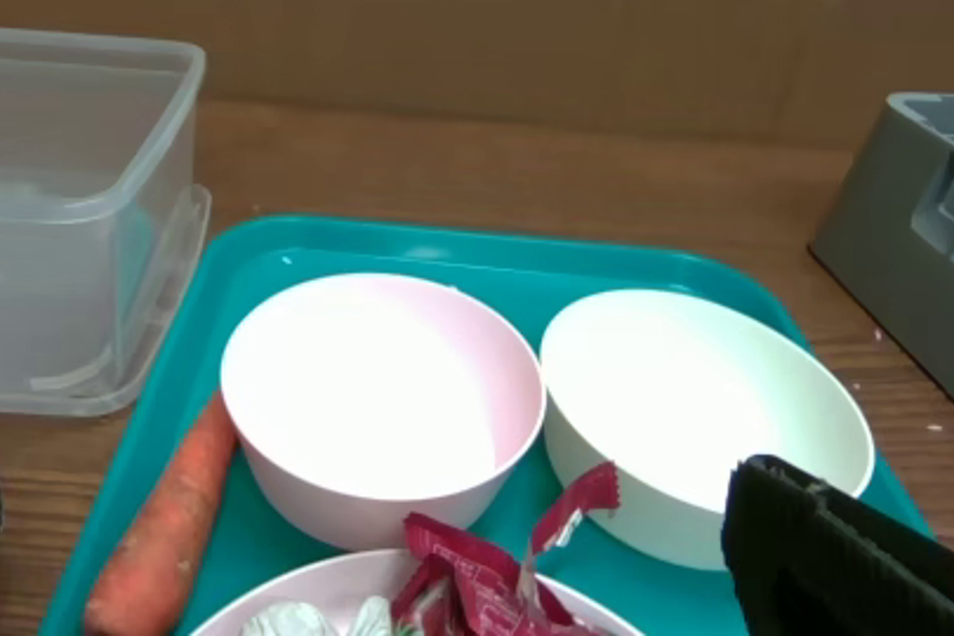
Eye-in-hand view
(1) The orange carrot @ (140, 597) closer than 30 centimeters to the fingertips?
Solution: Yes
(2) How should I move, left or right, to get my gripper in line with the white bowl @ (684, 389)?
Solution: Looks like right.
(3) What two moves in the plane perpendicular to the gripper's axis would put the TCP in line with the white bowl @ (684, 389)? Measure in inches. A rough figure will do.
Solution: To line the gripper up with the white bowl @ (684, 389) in its own frame, it should move 5 inches right and 6 inches down.
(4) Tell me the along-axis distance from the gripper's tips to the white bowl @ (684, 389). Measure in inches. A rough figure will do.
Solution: 8 inches in the pointing direction.
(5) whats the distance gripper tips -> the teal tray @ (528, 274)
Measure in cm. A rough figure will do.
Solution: Around 34 centimeters to the teal tray @ (528, 274).
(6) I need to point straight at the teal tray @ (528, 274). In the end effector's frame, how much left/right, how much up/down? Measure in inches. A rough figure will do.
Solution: In the end effector's frame, pointing the fingers straight at the teal tray @ (528, 274) calls for a shift of 4 inches right and 6 inches down.
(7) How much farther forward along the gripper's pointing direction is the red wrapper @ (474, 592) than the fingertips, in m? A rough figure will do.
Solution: 0.08 meters more.
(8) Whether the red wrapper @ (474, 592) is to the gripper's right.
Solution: Yes
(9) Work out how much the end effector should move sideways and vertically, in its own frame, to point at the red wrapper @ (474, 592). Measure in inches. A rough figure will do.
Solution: Move 1 inch to the right and 5 inches down.
